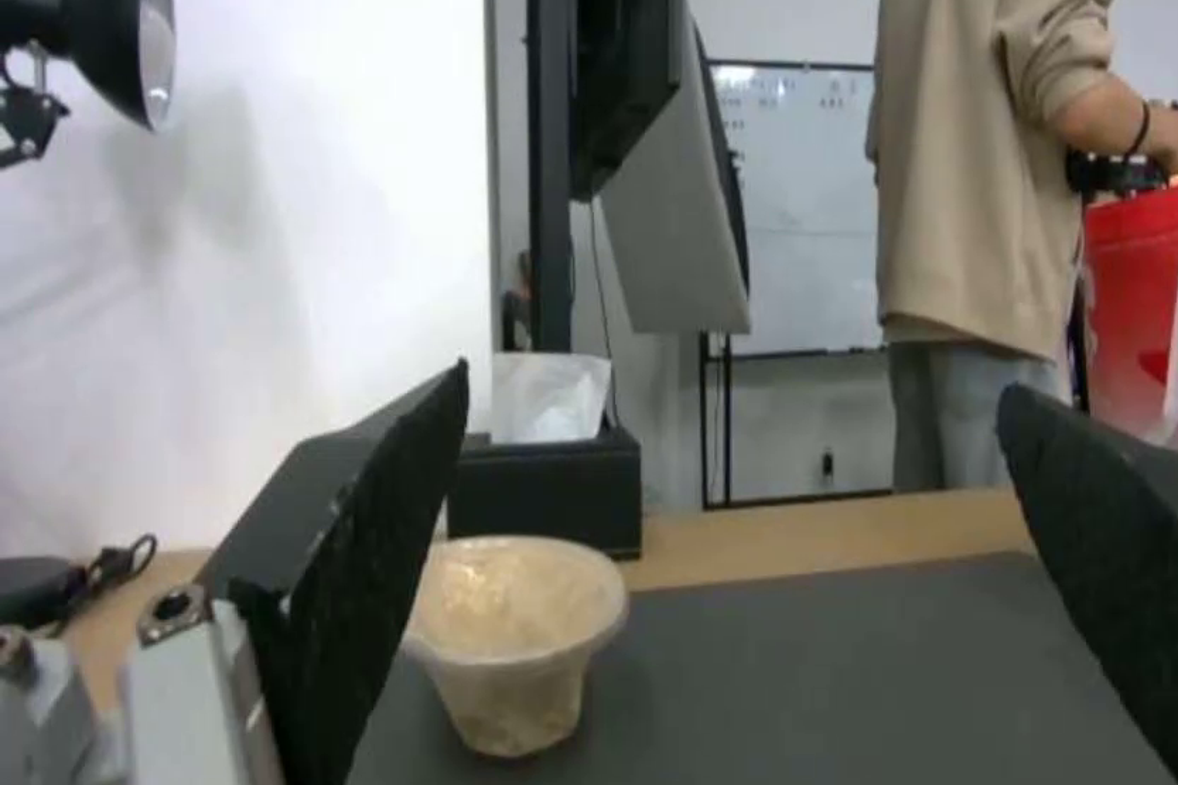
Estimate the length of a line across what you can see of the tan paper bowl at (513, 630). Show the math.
True size ≈ 15.0 cm
Edge pixels: (477, 750), (541, 539)
Size in the image = sqrt((541 - 477)^2 + (750 - 539)^2) = 220 px
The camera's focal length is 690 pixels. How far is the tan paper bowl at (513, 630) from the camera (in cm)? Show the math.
Distance from the camera = focal length * true size / size in the image = 690 * 15.0 / 220 = 47.0 cm
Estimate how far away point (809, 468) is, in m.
3.261
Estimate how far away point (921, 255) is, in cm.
125.2
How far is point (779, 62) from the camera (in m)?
2.923
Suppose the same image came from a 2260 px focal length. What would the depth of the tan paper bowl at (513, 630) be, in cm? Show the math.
Distance from the camera = focal length * true size / size in the image = 2260 * 15.0 / 220 = 154.1 cm
